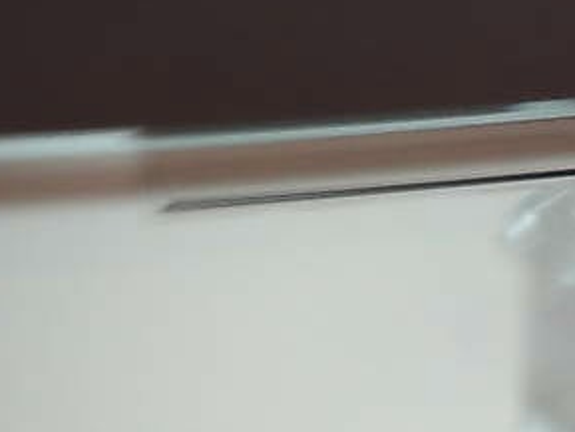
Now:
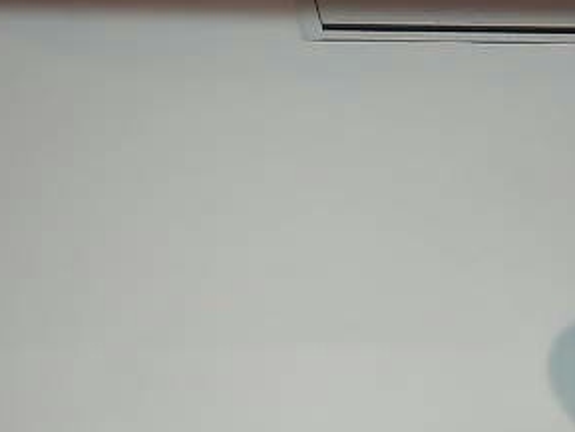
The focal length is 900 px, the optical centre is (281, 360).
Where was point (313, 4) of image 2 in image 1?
[154, 186]
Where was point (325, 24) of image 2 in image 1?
[167, 204]
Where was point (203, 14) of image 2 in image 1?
[55, 205]
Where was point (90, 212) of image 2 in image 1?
out of view
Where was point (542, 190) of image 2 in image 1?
[368, 346]
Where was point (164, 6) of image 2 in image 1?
[17, 201]
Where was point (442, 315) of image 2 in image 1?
out of view
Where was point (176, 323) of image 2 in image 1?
out of view
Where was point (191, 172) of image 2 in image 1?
[55, 367]
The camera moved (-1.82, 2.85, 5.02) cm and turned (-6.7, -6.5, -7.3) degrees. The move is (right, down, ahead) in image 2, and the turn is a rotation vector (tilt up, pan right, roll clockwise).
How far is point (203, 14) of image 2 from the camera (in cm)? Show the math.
Match in image 1: (55, 205)
Lens distortion: small
With the camera's turn undone = (55, 205) rotated by (6.7, 6.5, 7.3) degrees = (184, 77)
Shift in y = 77 - 14 = 63 px
Pixels from centre = 77 - 360 = -283 px
Depth = (focal length * move down - pixels from centre * move ahead) / shift = (900 * 2.85 - (-283) * 5.02) / 63 = (2565 - (-1420.66)) / 63 = 3985.66 / 63 = 63.3 cm
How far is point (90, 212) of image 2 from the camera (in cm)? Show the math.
Match in image 1: out of view, so can't triangulate
Depth by eye ~ 42.7 cm
